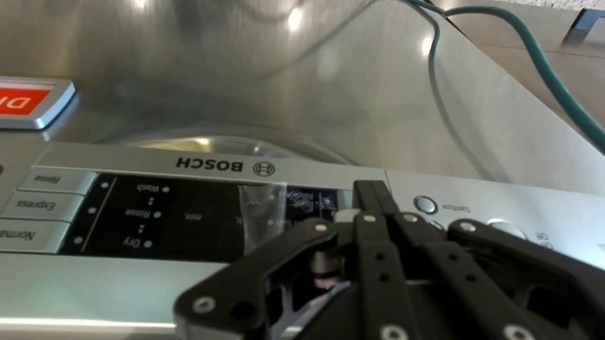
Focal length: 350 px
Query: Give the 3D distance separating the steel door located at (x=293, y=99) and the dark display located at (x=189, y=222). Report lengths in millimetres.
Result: The actual distance between the steel door located at (x=293, y=99) and the dark display located at (x=189, y=222) is close to 167 millimetres.
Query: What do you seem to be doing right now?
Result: I seem to be reaching my gripper toward the control panel of a Bosch appliance.
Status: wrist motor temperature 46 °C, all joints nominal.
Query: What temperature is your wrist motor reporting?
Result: My wrist motor is reporting 46 °C.
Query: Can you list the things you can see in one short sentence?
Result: I can see a Bosch control panel with buttons and a dark display, a shiny metal surface, a green cable, a red and silver label, a piece of clear tape and my black gripper.
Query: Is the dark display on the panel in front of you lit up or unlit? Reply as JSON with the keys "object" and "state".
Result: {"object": "dark display", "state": "unlit"}
